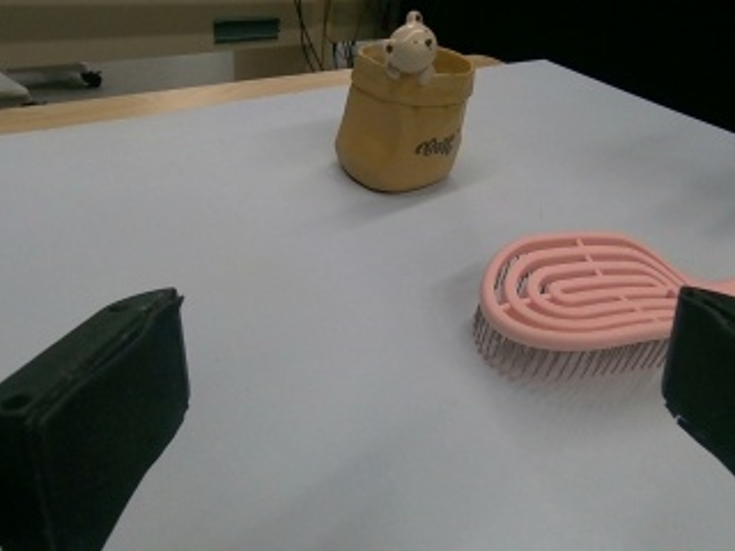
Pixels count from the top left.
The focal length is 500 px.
> If you measured from the camera, would the spot at pixel <421, 288> or the spot at pixel <710, 200> be closer?
the spot at pixel <421, 288>
> Estimate depth: the spot at pixel <63, 244>. Report lengths in millimeters.
about 250 mm
> Not the pixel distance, the real one: how far is the spot at pixel <664, 207> from the spot at pixel <545, 292>? Report lengths in millimeters.
about 214 mm
> How far is the spot at pixel <115, 437> located from the spot at pixel <421, 288>? Report lengths in millimeters.
about 201 mm
> how far away is the spot at pixel <115, 437> from the camera in this shot
Report lengths in millimeters.
about 69 mm
> What's the distance to the spot at pixel <285, 228> from the camera position? Report lengths in millimeters.
about 285 mm
> please estimate depth for the spot at pixel <545, 292>
Report lengths in millimeters.
about 222 mm
> Let me know the depth of the spot at pixel <664, 207>. Report lengths in millimeters.
about 369 mm
